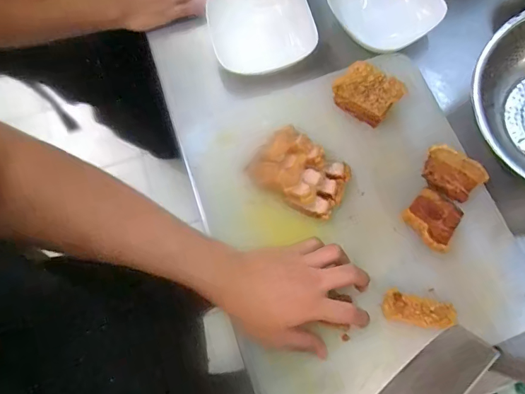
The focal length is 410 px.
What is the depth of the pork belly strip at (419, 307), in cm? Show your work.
Endpoints: (382, 302), (457, 321)
Real size ≈ 8.8 cm
Size in pixels = √((457 − 382)² + (321 − 302)²) = 77 px
Depth = focal length × real size / size in pixels = 410 × 8.8 / 77 = 46.9 cm
